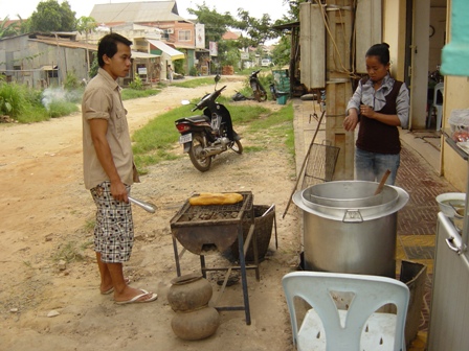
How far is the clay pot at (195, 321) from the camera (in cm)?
352.5
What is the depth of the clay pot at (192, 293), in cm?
355.7
